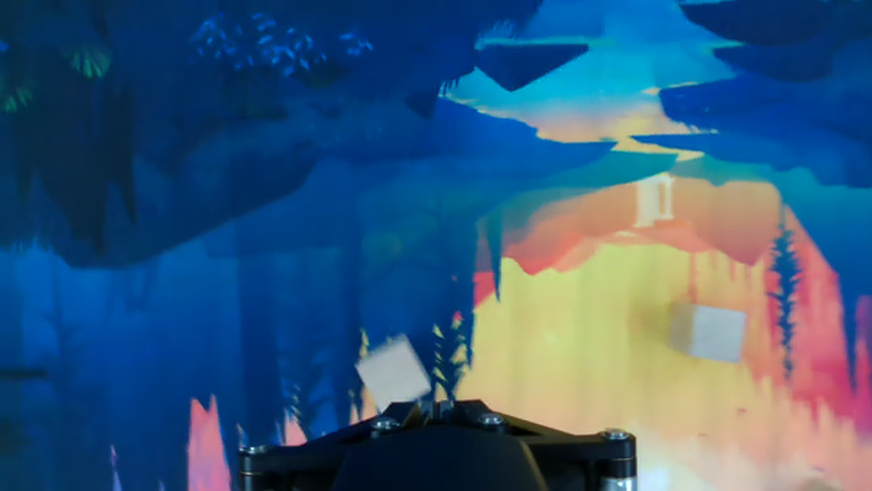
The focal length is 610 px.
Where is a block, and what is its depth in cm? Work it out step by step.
Position in the image: (706, 334)
Edge pixels: (703, 358), (711, 307)
Span in the image = √((711 - 703)² + (358 - 307)²) = 52 px
Physical span ≈ 2.9 cm
Depth = focal length × physical span / span in the image = 610 × 2.9 / 52 = 34.0 cm
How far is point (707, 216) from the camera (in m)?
0.376
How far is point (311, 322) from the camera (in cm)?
36.0
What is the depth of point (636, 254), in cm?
37.3
